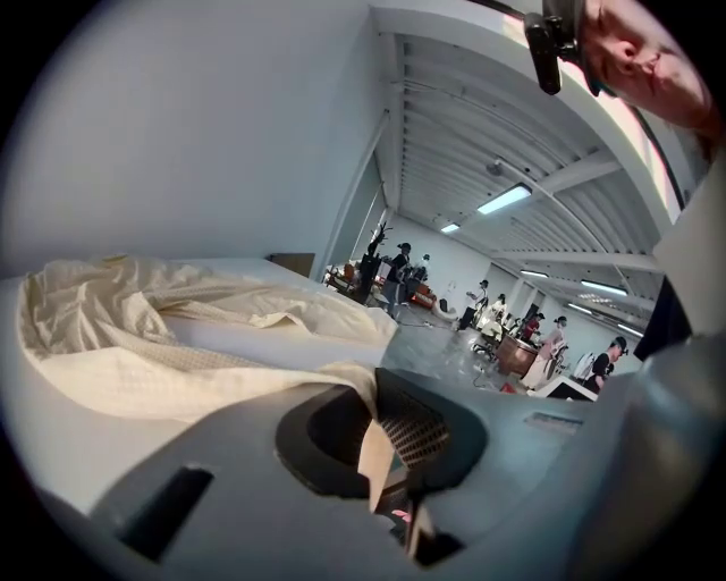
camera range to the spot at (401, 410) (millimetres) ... 82
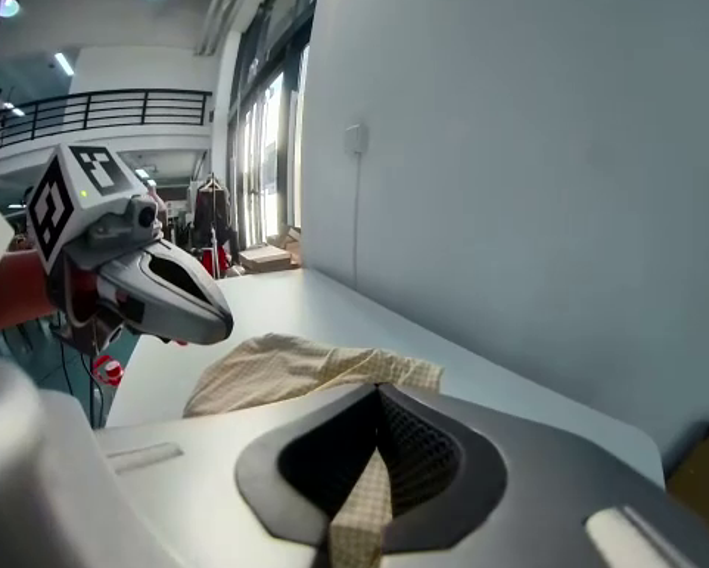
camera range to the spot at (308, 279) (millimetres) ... 888
